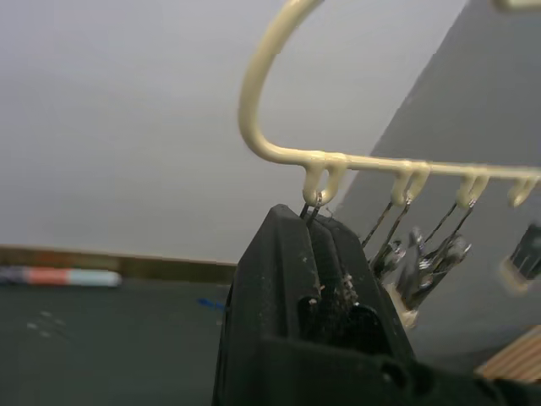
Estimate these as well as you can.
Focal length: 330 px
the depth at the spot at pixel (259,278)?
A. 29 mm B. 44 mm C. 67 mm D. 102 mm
C

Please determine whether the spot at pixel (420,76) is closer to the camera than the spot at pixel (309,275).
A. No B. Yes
A

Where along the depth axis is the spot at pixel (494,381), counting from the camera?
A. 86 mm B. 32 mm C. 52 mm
C

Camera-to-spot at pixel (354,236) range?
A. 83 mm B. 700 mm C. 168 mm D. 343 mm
A

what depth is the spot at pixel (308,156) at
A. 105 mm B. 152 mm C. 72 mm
A

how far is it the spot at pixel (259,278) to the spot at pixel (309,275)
10 mm

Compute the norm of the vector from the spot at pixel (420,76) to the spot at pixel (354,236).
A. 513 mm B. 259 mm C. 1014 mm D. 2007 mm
C

